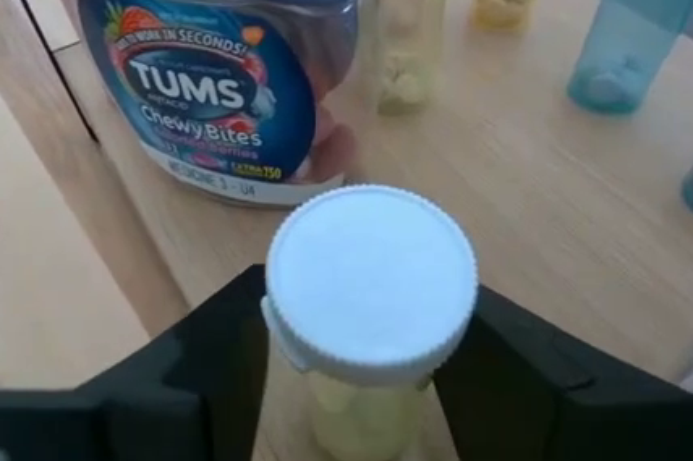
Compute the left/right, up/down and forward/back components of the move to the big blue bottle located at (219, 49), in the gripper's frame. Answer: Left 2.7 cm, up 4.7 cm, forward 1.6 cm
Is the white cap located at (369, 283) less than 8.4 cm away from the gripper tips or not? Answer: Yes
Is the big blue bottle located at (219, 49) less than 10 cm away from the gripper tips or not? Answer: Yes
